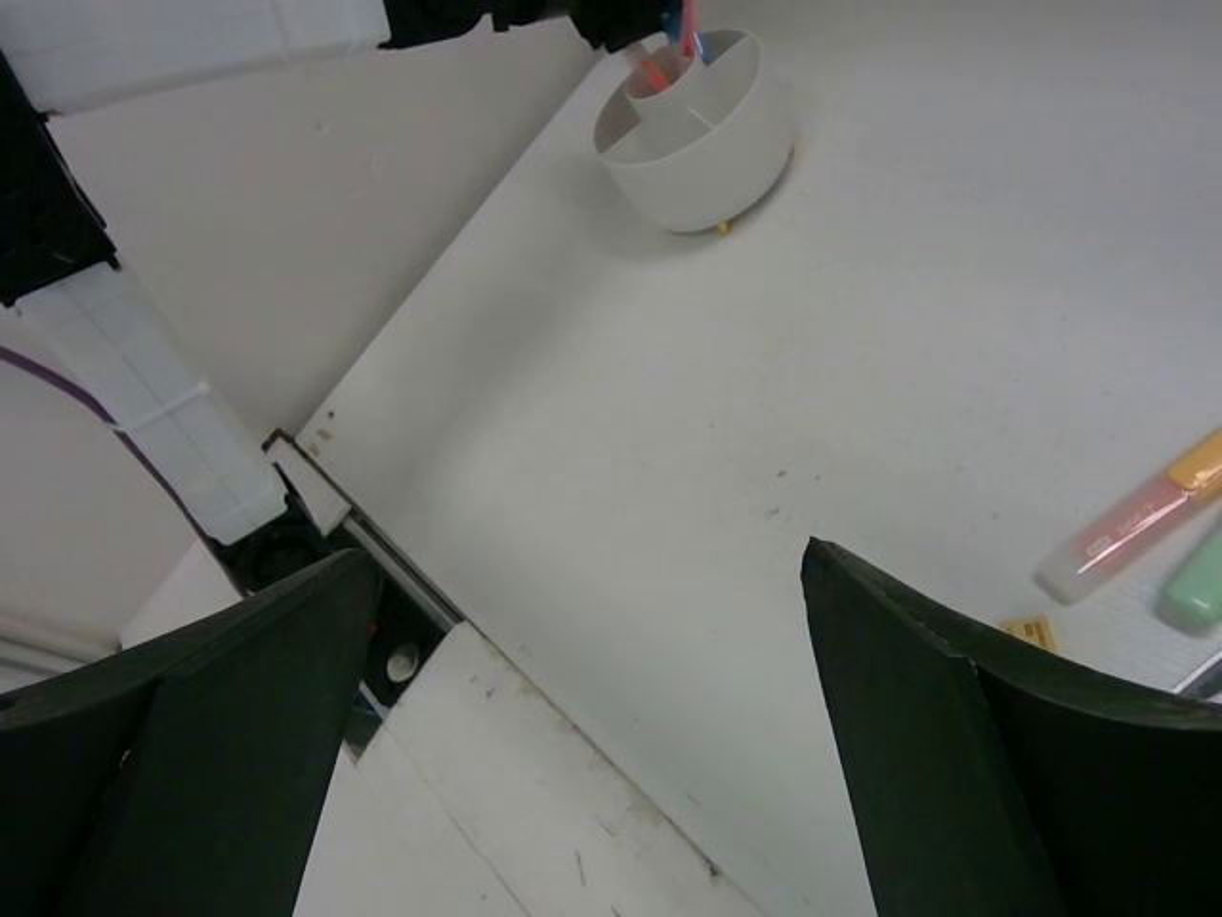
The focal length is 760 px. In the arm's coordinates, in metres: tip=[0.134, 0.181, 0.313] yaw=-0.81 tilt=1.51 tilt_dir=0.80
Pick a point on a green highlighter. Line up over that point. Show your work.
Green highlighter: pixel (1194, 591)
Where the gripper would land: (914, 820)
Offset right in the picture ≈ 0.142 m
Offset up in the picture ≈ 0.077 m
Picture right, in the arm's axes = (cos(yaw), sin(yaw)) = (cos(-0.81), sin(-0.81)) = (0.689, -0.724)
Picture up, in the arm's axes = (-sin(yaw), cos(yaw)) = (0.724, 0.689)
Move = offset right × picture right + offset up × picture up = 0.142 × (0.689, -0.724) + 0.077 × (0.724, 0.689) = (0.154, -0.050) m
New position = tip + move = (0.134, 0.181) + (0.154, -0.050) = (0.288, 0.131) m
Distance to move = √(0.154² + (-0.050)²) = 0.162 m
Lined up already (within 0.02 m)? 0.162 ≥ 0.02, so no
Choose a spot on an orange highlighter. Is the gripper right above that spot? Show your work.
Orange highlighter: pixel (1177, 491)
Where the gripper would land: (914, 820)
Offset right in the picture ≈ 0.155 m
Offset up in the picture ≈ 0.127 m
Picture right, in the arm's axes = (cos(yaw), sin(yaw)) = (cos(-0.81), sin(-0.81)) = (0.689, -0.724)
Picture up, in the arm's axes = (-sin(yaw), cos(yaw)) = (0.724, 0.689)
Move = offset right × picture right + offset up × picture up = 0.155 × (0.689, -0.724) + 0.127 × (0.724, 0.689) = (0.199, -0.025) m
New position = tip + move = (0.134, 0.181) + (0.199, -0.025) = (0.333, 0.156) m
Distance to move = √(0.199² + (-0.025)²) = 0.201 m
Lined up (within 0.02 m)? 0.201 ≥ 0.02, so no
